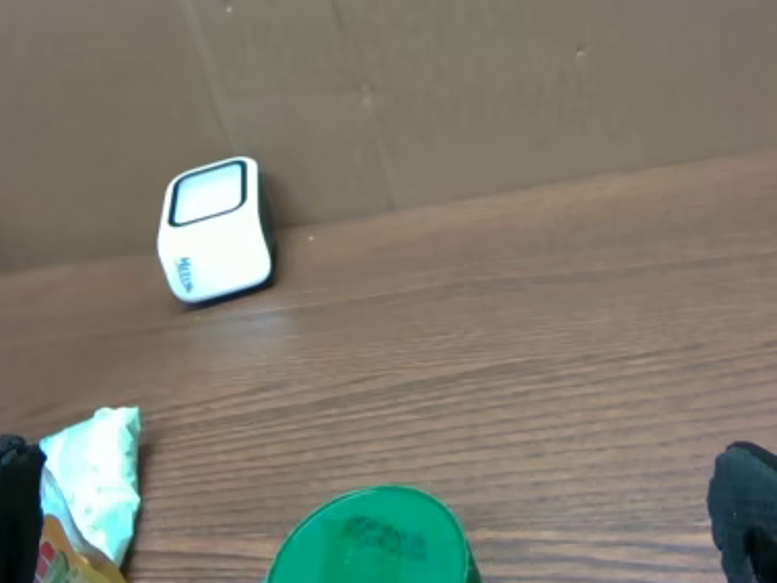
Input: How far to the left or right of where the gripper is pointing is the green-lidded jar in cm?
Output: left 0.5 cm
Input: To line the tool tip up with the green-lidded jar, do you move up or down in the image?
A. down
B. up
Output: A.
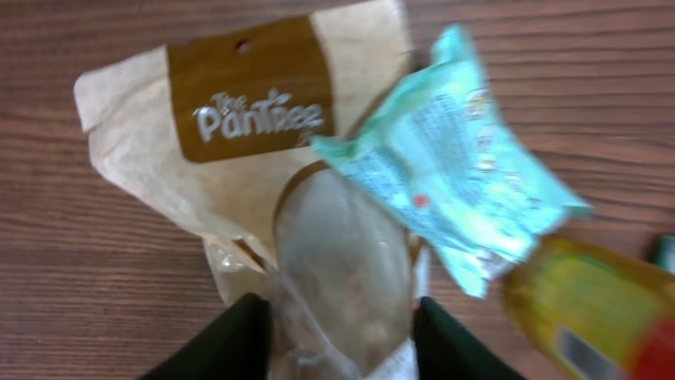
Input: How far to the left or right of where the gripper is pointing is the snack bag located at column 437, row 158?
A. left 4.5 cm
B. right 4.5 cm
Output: B.
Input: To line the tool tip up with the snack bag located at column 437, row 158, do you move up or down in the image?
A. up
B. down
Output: A.
